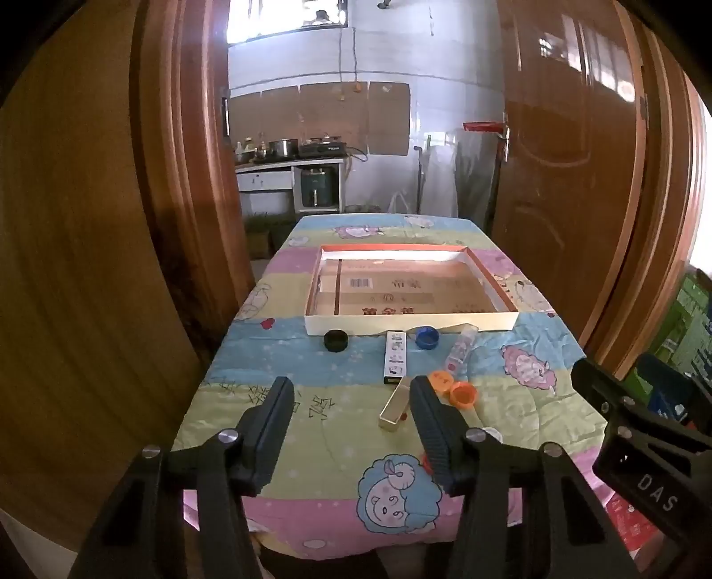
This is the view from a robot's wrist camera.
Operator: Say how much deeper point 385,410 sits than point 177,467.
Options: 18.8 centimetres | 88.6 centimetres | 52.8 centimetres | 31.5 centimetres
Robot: 18.8 centimetres
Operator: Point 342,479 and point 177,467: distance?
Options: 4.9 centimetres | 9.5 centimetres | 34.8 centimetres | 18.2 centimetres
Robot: 18.2 centimetres
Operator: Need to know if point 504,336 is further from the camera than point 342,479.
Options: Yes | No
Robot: Yes
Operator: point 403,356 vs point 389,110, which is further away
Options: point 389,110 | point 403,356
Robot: point 389,110
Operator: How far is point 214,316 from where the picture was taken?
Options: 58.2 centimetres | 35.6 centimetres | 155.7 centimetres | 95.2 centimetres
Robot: 35.6 centimetres
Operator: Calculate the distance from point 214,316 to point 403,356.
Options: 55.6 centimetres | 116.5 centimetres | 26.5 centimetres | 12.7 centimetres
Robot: 26.5 centimetres
